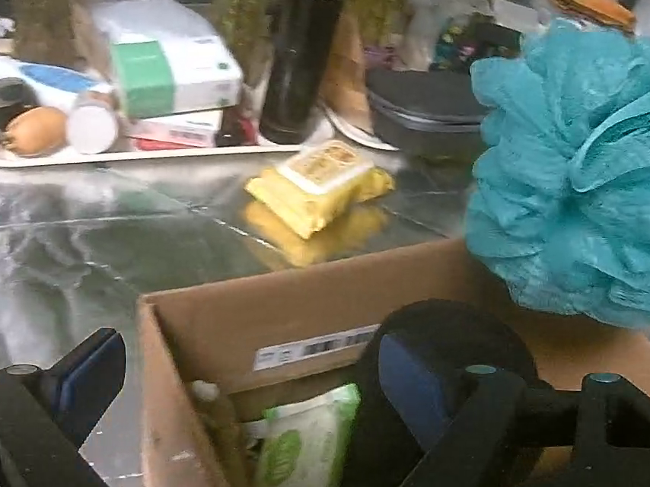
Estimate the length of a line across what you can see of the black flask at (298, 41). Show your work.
True span ~ 7.1 cm
Opposite edges: (271, 31), (331, 53)
Apparent span = sqrt((331 - 271)**2 + (53 - 31)**2) = 64 px
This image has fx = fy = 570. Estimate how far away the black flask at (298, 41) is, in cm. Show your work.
Depth = focal length * true span / apparent span = 570 * 7.1 / 64 = 63.2 cm
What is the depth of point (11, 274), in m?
0.450
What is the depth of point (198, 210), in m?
0.561
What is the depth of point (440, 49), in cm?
83.1
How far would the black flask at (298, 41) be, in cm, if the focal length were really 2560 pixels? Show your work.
Depth = focal length * true span / apparent span = 2560 * 7.1 / 64 = 284.0 cm
